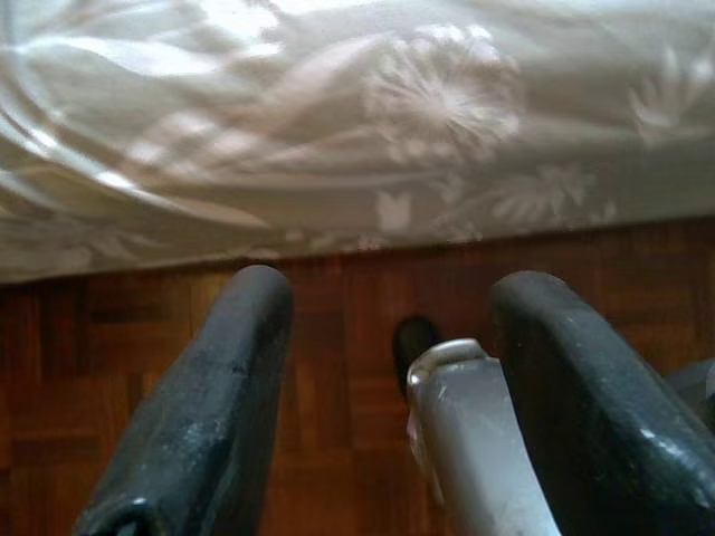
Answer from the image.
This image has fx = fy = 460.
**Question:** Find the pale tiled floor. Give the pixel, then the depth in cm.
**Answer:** not in this picture

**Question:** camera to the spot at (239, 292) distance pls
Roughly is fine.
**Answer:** ~9 cm

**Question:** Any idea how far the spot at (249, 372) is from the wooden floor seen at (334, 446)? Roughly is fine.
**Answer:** ~64 cm

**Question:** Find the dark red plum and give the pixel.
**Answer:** dark red plum not found

